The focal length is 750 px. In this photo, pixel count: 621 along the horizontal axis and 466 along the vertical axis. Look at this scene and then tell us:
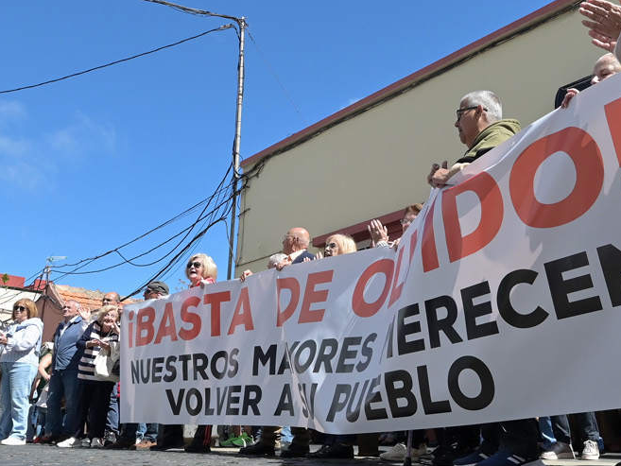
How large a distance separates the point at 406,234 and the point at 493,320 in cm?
110

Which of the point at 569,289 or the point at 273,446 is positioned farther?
the point at 273,446

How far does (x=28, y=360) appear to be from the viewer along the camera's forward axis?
10349 millimetres

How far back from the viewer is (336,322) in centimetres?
555

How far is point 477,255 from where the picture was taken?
4.22 meters

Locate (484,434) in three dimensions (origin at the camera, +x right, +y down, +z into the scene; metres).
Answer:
(1.17, 1.33, 4.90)

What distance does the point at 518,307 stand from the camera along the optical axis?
387 centimetres

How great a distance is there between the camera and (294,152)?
15.5 metres

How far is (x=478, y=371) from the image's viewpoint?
403 cm

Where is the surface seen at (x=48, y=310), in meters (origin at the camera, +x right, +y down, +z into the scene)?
(-3.85, 1.17, 12.09)

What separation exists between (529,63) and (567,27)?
745 millimetres

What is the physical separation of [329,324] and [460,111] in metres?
1.86

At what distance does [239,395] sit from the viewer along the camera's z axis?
21.7 ft

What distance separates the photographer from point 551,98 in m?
9.78

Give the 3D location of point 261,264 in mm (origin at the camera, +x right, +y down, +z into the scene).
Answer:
(-887, 629, 15611)

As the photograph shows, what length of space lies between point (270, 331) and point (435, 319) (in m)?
2.25

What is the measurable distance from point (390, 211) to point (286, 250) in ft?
18.9

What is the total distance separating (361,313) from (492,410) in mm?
1583

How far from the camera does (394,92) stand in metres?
12.9
